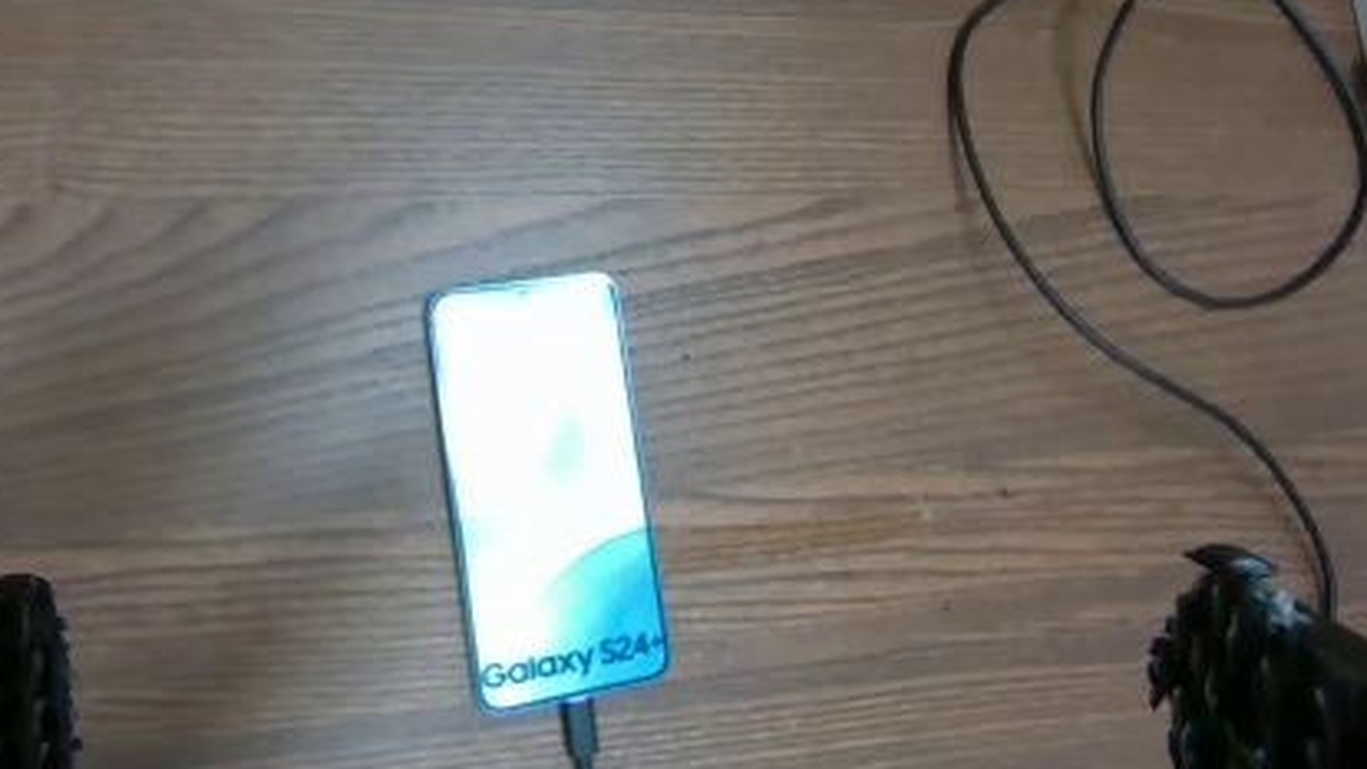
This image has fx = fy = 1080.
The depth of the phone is 16.4 inches.
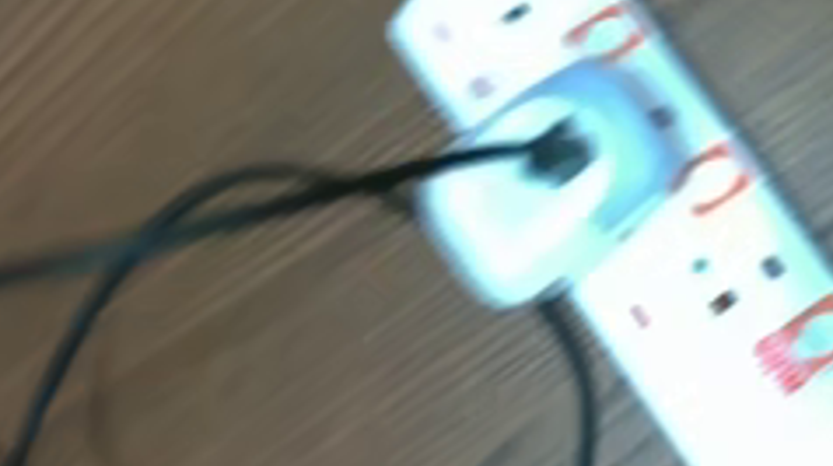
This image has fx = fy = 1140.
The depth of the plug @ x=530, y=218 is 12.4 inches.
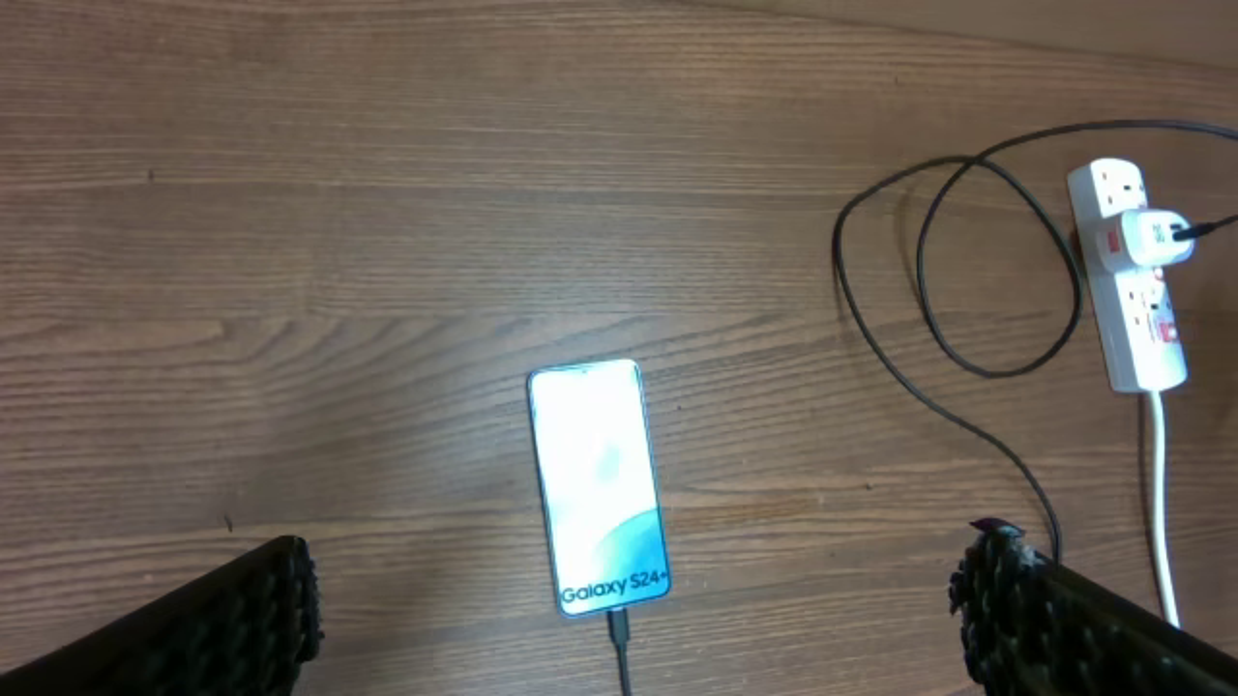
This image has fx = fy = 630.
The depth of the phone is 16.4 inches.
